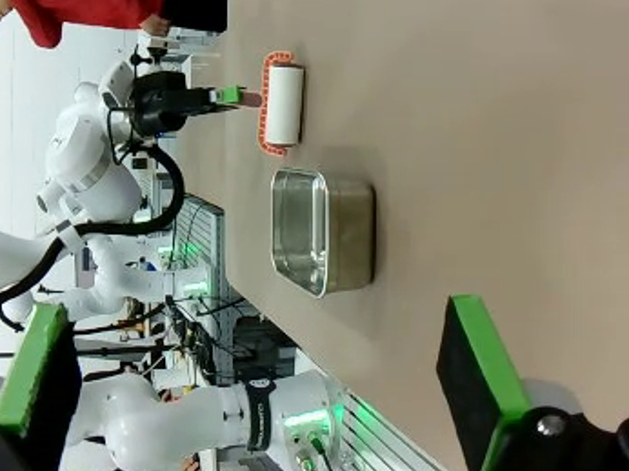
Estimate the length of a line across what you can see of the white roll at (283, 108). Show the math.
True span ≈ 10.3 cm
Edges: (281, 145), (287, 67)
Apparent span = √((287 - 281)² + (145 - 67)²) = 78 px
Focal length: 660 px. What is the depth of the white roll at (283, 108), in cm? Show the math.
Depth = focal length × true span / apparent span = 660 × 10.3 / 78 = 87.2 cm
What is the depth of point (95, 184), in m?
0.99
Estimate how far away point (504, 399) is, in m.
0.10
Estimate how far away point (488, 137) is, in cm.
46.9
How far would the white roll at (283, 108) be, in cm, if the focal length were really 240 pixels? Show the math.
Depth = focal length × true span / apparent span = 240 × 10.3 / 78 = 31.7 cm
